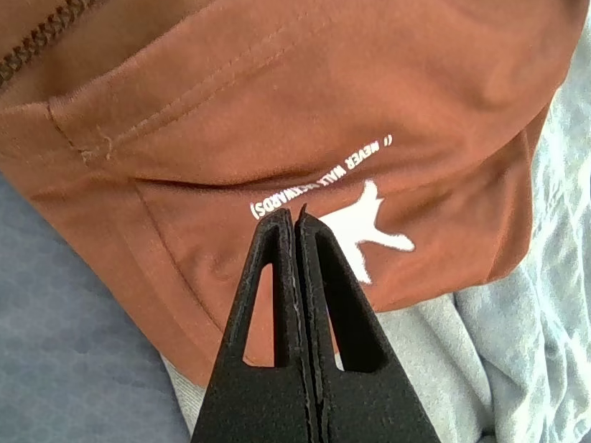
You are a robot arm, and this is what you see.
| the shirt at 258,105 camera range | 6.6 inches |
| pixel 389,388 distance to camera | 3.2 inches |
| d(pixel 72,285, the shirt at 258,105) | 4.0 inches |
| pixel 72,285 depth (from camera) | 7.1 inches |
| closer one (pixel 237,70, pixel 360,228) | Pixel 237,70 |
